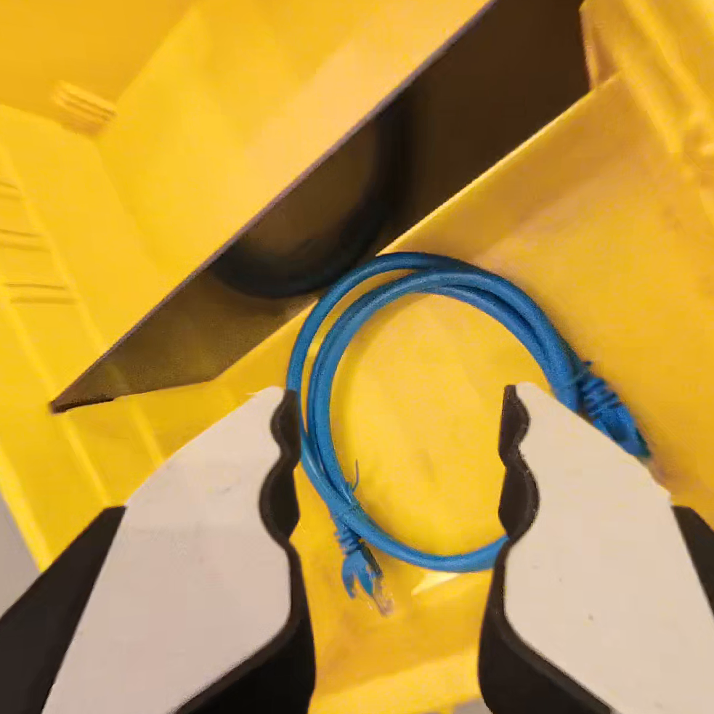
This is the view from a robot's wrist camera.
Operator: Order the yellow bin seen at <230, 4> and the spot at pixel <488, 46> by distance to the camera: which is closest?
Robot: The closer one is the spot at pixel <488, 46>.
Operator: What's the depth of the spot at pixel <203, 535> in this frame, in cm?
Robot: Around 8.4 centimeters.
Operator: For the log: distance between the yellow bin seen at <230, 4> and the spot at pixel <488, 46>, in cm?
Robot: Best guess: 15.3 centimeters.
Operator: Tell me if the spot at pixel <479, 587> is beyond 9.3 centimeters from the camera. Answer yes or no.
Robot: Yes.
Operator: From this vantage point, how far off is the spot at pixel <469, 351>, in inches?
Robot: It's 8.4 inches away.
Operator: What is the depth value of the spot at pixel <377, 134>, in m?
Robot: Its depth is about 0.153 meters.
